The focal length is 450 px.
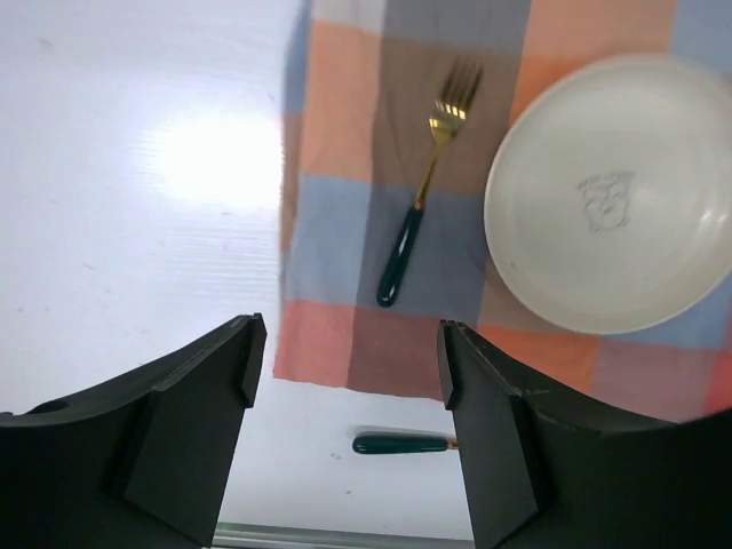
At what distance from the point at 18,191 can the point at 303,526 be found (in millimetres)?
385

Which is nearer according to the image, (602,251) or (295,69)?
(295,69)

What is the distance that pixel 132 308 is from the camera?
0.377m

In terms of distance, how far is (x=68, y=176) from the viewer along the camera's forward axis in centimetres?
35.0

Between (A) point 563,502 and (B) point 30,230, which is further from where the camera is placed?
(B) point 30,230

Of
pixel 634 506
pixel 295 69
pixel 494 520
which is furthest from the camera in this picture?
pixel 295 69

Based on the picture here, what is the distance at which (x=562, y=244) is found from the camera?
35.1 centimetres

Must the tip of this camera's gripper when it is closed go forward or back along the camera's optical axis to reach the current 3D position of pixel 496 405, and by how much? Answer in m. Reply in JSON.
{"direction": "back", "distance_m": 0.059}

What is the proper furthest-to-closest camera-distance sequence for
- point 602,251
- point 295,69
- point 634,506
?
1. point 602,251
2. point 295,69
3. point 634,506

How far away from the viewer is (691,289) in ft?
1.124

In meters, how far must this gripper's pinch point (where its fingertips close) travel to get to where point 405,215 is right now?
0.211

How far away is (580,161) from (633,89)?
0.191 feet

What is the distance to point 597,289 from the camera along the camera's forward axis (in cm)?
35.9

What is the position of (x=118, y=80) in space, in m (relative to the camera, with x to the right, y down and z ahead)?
(-0.185, -0.148, 0.331)

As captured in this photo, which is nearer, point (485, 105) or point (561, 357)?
point (485, 105)

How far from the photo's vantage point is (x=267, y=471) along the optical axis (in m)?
0.416

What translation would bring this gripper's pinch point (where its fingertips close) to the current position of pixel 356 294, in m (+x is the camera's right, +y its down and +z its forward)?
(-0.002, -0.004, 0.216)

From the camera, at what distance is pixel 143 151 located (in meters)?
0.344

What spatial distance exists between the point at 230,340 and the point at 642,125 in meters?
0.339

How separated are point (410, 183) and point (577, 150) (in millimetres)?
126

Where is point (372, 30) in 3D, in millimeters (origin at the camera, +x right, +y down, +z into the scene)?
(4, -172, 308)

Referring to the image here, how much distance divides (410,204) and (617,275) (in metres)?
0.176

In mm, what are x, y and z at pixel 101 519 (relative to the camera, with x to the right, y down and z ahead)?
(-42, 38, 70)

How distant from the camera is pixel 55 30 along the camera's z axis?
32.3 centimetres

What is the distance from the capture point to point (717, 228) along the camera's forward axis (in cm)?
33.7

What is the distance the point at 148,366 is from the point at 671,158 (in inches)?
14.84

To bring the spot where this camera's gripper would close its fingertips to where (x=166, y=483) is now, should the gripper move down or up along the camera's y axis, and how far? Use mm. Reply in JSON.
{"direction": "down", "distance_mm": 23}
